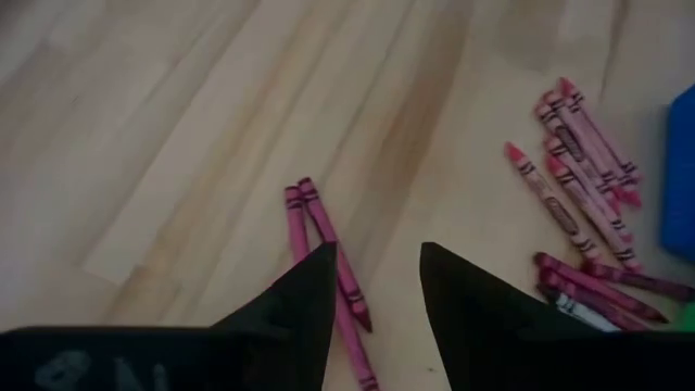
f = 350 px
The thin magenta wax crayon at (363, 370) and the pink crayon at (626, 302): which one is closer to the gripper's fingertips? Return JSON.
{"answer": "thin magenta wax crayon"}
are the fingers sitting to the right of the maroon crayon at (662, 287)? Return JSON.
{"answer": false}
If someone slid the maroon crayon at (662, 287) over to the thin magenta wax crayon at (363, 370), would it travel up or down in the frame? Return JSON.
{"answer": "down"}
